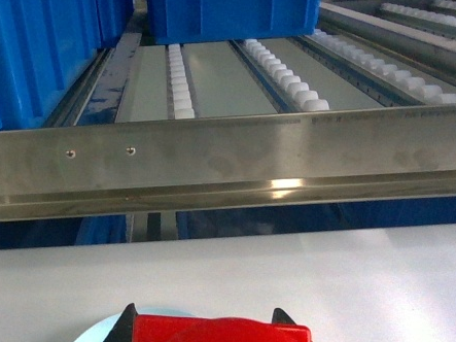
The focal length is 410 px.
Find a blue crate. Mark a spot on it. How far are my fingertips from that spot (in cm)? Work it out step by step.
Where the fingertips would meet: pixel (204, 319), depth ≈ 10.1 cm
Blue crate: pixel (196, 6), depth ≈ 75.7 cm
Ahead = object depth - fingertip depth = 75.7 - 10.1 = 65.6 cm
Right of the fingertips ≈ 4.3 cm
Down from the fingertips ≈ -42.9 cm
Distance = √(ahead² + right² + down²) = √(65.6² + 4.3² + (-42.9)²) = 78.5 cm
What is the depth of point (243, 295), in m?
0.442
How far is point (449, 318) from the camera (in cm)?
41.1
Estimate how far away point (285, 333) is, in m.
0.069
